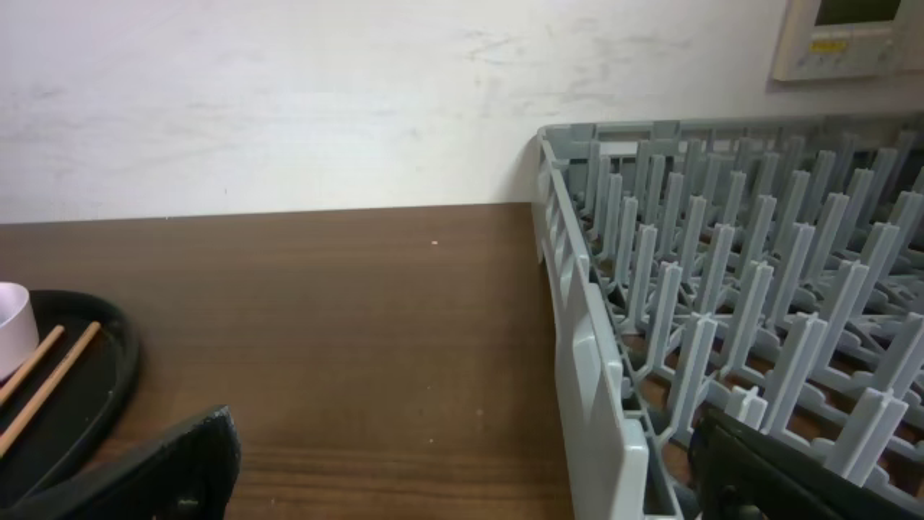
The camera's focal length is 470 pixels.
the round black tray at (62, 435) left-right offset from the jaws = Left by 26.6 cm
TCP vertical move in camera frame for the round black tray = Down
